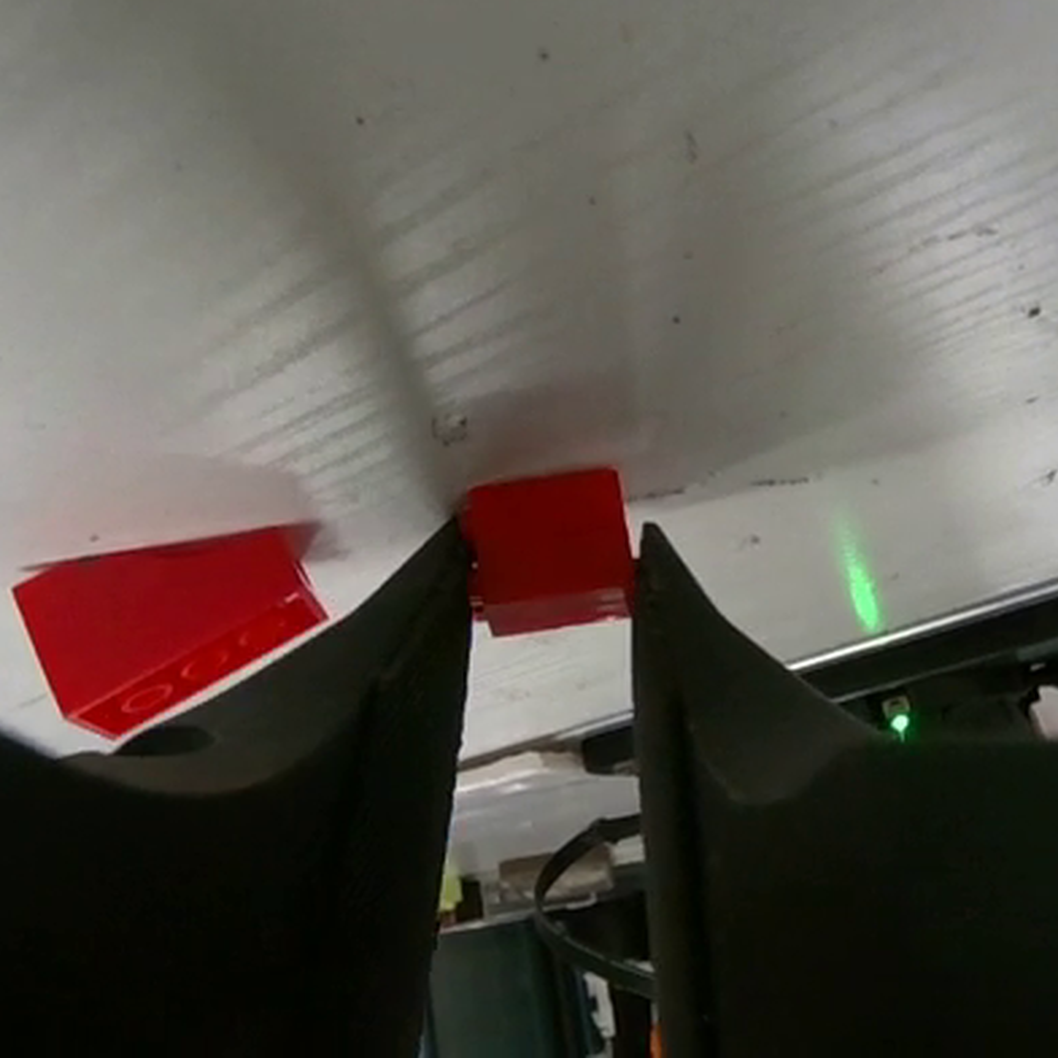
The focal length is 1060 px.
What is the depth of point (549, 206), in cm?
8.7
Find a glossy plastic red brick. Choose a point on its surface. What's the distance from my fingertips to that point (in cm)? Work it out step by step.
Where the fingertips would meet: at (552, 544), depth ≈ 14.9 cm
Glossy plastic red brick: at (138, 627), depth ≈ 12.9 cm
Ahead = object depth - fingertip depth = 12.9 - 14.9 = -2.0 cm
Right of the fingertips ≈ -5.0 cm
Down from the fingertips ≈ 0.8 cm
Straight-line distance = sqrt(ahead^2 + right^2 + down^2) = sqrt((-2.0)^2 + (-5.0)^2 + 0.8^2) = 5.4 cm
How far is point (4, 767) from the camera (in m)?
0.04
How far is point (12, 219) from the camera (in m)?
0.08
